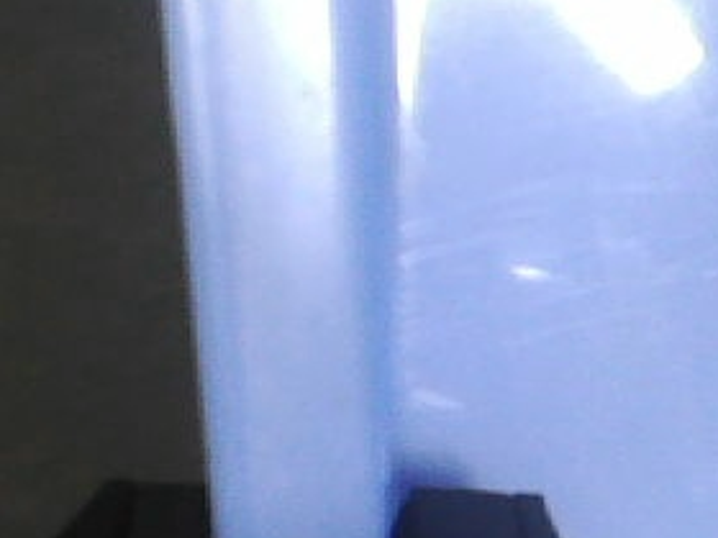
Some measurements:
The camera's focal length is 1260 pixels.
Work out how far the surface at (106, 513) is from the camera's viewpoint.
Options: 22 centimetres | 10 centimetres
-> 10 centimetres
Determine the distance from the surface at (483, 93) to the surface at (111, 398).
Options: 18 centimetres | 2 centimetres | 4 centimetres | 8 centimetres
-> 18 centimetres
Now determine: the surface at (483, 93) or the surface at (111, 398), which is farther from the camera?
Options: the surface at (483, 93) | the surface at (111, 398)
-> the surface at (111, 398)
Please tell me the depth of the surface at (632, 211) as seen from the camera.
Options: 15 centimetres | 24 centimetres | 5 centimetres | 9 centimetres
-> 15 centimetres
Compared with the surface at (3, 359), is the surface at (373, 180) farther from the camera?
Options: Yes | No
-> No
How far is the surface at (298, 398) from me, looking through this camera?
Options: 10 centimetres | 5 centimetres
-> 10 centimetres
